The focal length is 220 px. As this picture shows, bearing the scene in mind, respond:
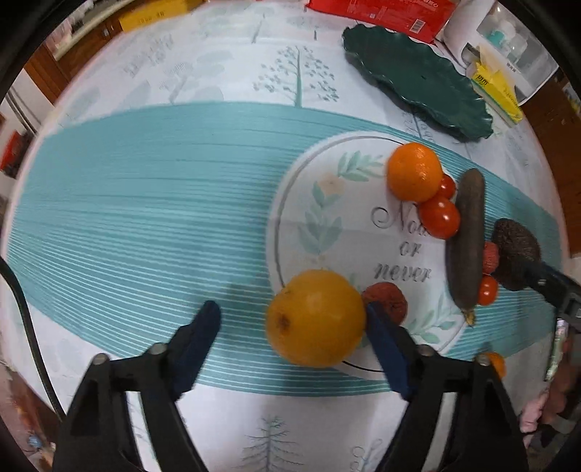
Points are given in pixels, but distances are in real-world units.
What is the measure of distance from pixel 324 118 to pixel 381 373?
0.687ft

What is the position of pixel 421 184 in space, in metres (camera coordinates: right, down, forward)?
(0.090, -0.042, 0.128)

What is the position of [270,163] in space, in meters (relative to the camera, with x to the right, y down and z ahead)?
(-0.014, -0.061, 0.157)

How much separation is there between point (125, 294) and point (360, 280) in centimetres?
17.0

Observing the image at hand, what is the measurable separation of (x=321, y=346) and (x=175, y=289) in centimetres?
10.1

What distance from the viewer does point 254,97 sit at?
170 millimetres

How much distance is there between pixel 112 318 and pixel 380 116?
0.293 m

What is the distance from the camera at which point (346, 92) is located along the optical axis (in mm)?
181

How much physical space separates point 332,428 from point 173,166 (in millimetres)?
235

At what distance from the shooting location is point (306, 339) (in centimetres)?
9.2

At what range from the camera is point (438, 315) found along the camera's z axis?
145 mm

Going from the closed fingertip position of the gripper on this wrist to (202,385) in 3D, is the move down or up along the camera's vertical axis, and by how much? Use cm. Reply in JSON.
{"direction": "down", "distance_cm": 6.0}

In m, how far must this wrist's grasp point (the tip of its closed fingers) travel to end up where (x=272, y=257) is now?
0.032

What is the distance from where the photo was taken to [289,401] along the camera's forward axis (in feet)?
0.411

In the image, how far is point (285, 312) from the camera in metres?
0.099

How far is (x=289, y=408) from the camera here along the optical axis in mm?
124

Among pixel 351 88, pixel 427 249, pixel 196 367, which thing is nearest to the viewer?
pixel 196 367

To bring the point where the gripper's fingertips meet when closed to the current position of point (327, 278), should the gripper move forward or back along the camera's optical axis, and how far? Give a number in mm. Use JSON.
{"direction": "back", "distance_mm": 24}

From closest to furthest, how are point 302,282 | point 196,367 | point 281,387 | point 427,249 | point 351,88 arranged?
point 196,367, point 302,282, point 281,387, point 427,249, point 351,88

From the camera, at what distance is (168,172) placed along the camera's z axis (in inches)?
5.90

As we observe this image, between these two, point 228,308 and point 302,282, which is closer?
point 302,282

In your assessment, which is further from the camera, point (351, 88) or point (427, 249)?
point (351, 88)

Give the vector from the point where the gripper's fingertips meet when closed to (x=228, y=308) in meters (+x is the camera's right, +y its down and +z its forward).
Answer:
(-0.038, 0.005, 0.005)

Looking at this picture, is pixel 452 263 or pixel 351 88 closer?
pixel 452 263

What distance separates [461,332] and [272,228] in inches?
7.33

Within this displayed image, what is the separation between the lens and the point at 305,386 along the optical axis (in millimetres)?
128

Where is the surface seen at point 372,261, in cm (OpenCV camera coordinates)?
(5.8, 1.1, 14.9)
